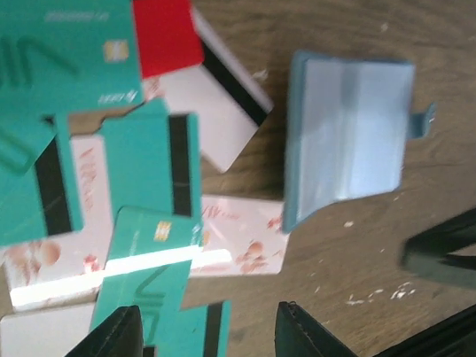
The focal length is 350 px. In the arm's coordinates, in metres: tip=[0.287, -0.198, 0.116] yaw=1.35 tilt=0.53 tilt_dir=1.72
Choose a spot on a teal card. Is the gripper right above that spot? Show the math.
Teal card: at (31, 50)
Spot straight below the gripper: (113, 219)
Offset right in the image ~ -0.030 m
Offset up in the image ~ 0.084 m
Image right, in the arm's axes = (cos(yaw), sin(yaw)) = (cos(1.35), sin(1.35)) = (0.219, 0.976)
Image up, in the arm's axes = (-sin(yaw), cos(yaw)) = (-0.976, 0.219)
Move = offset right * image right + offset up * image up = -0.030 * (0.219, 0.976) + 0.084 * (-0.976, 0.219) = (-0.089, -0.011) m
New position = tip + move = (0.287, -0.198) + (-0.089, -0.011) = (0.198, -0.209) m
Length of the move = sqrt((-0.089)**2 + (-0.011)**2) = 0.090 m
Lined up (within 0.02 m)? 0.090 >= 0.02, so no
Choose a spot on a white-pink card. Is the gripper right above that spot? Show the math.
White-pink card: at (245, 242)
Spot straight below the gripper: (113, 219)
Offset right in the image ~ 0.088 m
Offset up in the image ~ -0.031 m
Image right, in the arm's axes = (cos(yaw), sin(yaw)) = (cos(1.35), sin(1.35)) = (0.219, 0.976)
Image up, in the arm's axes = (-sin(yaw), cos(yaw)) = (-0.976, 0.219)
Move = offset right * image right + offset up * image up = 0.088 * (0.219, 0.976) + (-0.031) * (-0.976, 0.219) = (0.050, 0.079) m
New position = tip + move = (0.287, -0.198) + (0.050, 0.079) = (0.337, -0.119) m
Length of the move = sqrt(0.050**2 + 0.079**2) = 0.093 m
Lined up (within 0.02 m)? 0.093 >= 0.02, so no
